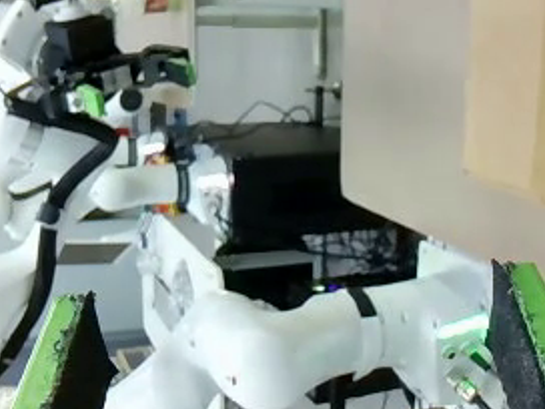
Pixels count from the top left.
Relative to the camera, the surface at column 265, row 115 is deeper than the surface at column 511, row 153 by 290.6 centimetres.
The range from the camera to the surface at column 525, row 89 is 52.6 centimetres.
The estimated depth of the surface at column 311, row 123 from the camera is 292.2 centimetres.
